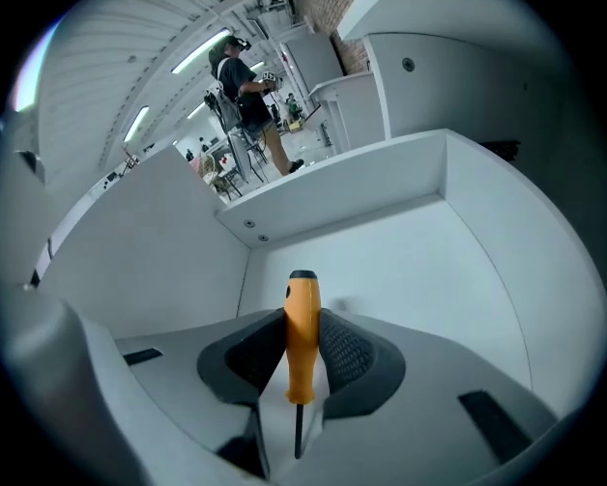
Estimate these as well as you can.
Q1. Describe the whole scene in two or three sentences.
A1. A gripper holds a small hand tool upright over an open, empty-looking drawer. Behind it is a bright room with strip lights on the ceiling, where a person stands among chairs and other furniture. The view is rounded and dark at the corners, as from a fisheye lens.

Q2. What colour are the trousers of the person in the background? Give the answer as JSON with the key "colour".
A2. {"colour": "tan"}

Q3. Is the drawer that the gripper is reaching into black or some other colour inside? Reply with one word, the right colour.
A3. White

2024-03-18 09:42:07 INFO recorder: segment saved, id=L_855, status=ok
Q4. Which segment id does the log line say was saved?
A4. The saved segment id is L_855.

Q5. Is it the case that pixel (x=435, y=227) lies farther from the camera than the orange-handled screwdriver located at (x=303, y=334)?
A5. yes

